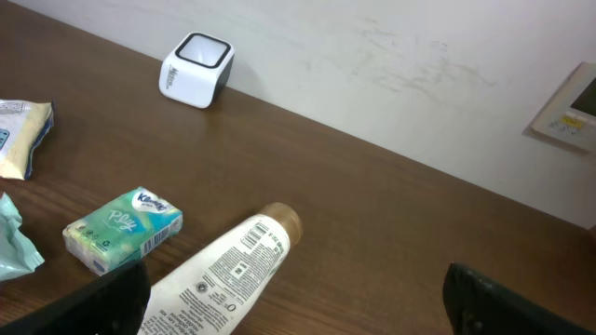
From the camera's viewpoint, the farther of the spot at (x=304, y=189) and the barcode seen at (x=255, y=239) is the spot at (x=304, y=189).
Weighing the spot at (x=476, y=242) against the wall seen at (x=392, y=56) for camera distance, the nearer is the spot at (x=476, y=242).
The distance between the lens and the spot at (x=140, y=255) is 23.9 centimeters.
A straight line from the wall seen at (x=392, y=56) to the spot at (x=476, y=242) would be 33.4 centimeters long.
